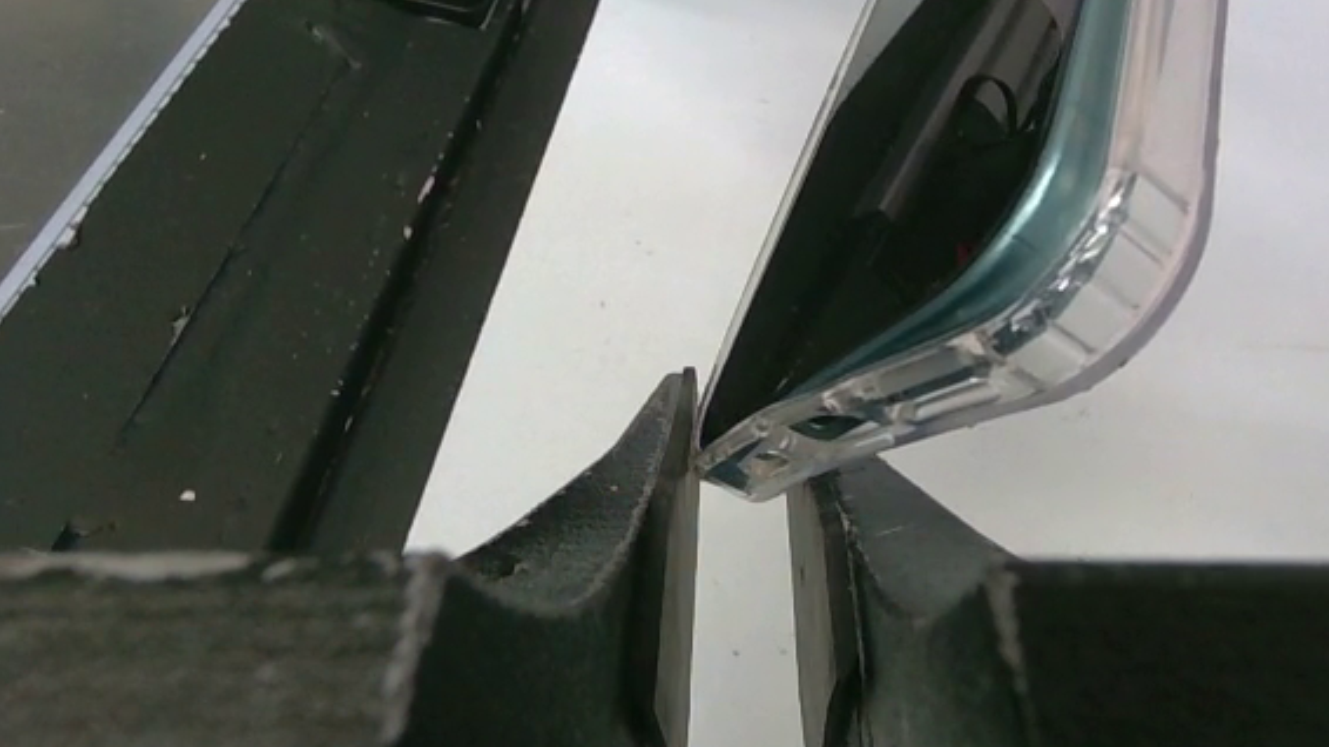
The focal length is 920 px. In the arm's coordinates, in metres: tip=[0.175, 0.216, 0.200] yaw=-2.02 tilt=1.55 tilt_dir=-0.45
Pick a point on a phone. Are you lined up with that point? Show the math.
Phone: at (1027, 259)
Going straight down, the gripper lands at: (616, 689)
Offset right in the picture ~ 0.004 m
Offset up in the picture ~ -0.032 m, after correcting for the viewing angle (in raw pixels, the point is above the landing spot)
Picture right, in the arm's axes = (cos(yaw), sin(yaw)) = (cos(-2.02), sin(-2.02)) = (-0.434, -0.901)
Picture up, in the arm's axes = (-sin(yaw), cos(yaw)) = (0.901, -0.434)
Move = offset right * picture right + offset up * picture up = 0.004 * (-0.434, -0.901) + (-0.032) * (0.901, -0.434) = (-0.031, 0.010) m
Goal = tip + move = (0.175, 0.216) + (-0.031, 0.010) = (0.144, 0.226) m
Distance to move = sqrt((-0.031)**2 + 0.010**2) = 0.033 m
Lined up (within 0.02 m)? 0.033 >= 0.02, so no
